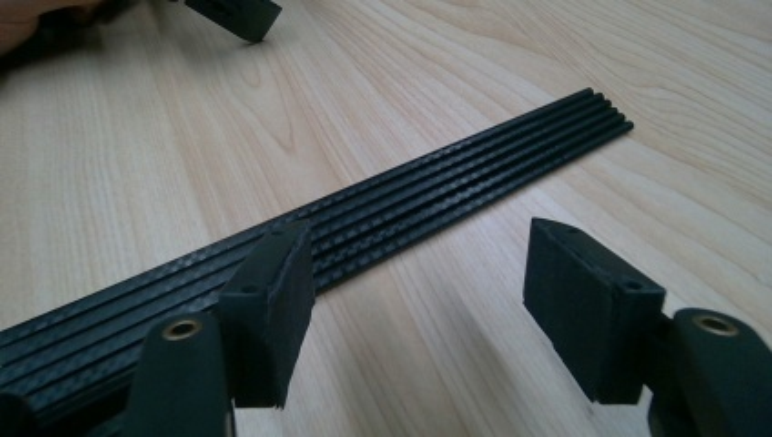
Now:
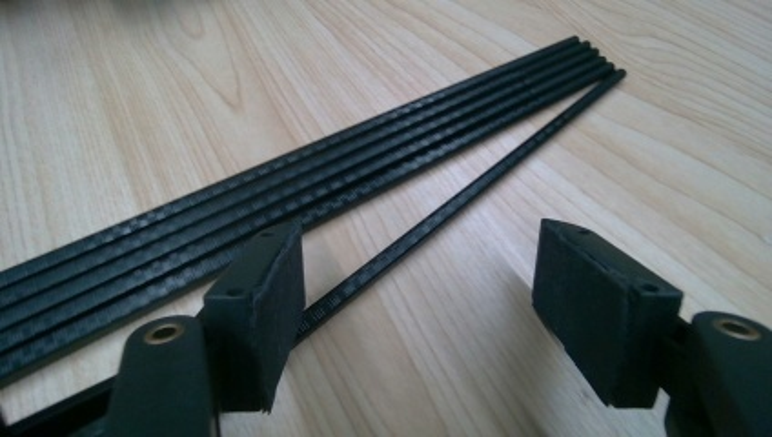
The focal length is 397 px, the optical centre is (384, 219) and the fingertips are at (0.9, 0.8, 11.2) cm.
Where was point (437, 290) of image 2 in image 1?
[463, 316]
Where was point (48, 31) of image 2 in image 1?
[132, 82]
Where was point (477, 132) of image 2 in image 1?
[500, 176]
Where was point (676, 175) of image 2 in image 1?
[678, 217]
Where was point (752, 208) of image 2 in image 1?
[749, 250]
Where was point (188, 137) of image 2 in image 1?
[249, 176]
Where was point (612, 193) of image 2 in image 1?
[620, 233]
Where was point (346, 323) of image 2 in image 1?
[385, 340]
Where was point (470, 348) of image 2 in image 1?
[491, 368]
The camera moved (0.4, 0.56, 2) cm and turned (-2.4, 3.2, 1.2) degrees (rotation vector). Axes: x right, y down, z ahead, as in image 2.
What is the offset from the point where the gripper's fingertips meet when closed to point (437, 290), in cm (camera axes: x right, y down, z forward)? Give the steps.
Same point in image 1: (463, 316)
Lens distortion: small
Without the rotation = (463, 316) rotated by (2.4, -3.2, -1.2) degrees = (441, 296)
Disparity in y = 296 − 290 = 6 px, too small to triangulate
Estimated depth ≈ 10.7 cm
Right of the camera = (x − centre x) × depth ÷ focal length = (437 − 384) × 10.7 ÷ 397 = 1.4 cm
Down from the camera = (y − centre y) × depth ÷ focal length = (290 − 219) × 10.7 ÷ 397 = 1.9 cm
From the fingertips = (right, down, depth) − fingertips = (1.4, 1.9, 10.7) − (0.9, 0.8, 11.2) = (0.5, 1.1, -0.5) cm
Between the fingers? yes
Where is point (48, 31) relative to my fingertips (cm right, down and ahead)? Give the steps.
Same point in image 1: (132, 82)
Lens distortion: small
Without the rotation = (132, 82) rotated by (2.4, -3.2, -1.2) degrees = (92, 63)
Disparity in x = 92 − 48 = 44 px
Pixels from centre = 92 − 384 = -292 px
Depth = (focal length × move right − pixels from centre × move ahead) ÷ disparity = (397 × 0.4 − (-292) × 2) ÷ 44 = (158.8 − (-584)) ÷ 44 = 742.8 ÷ 44 = 16.9 cm
Right of the camera ≈ -14.5 cm
Down from the camera ≈ -8.1 cm
From the fingertips = (right, down, depth) − fingertips = (-14.5, -8.1, 16.9) − (0.9, 0.8, 11.2) = (-15.4, -8.9, 5.7) cm
Between the fingers? no
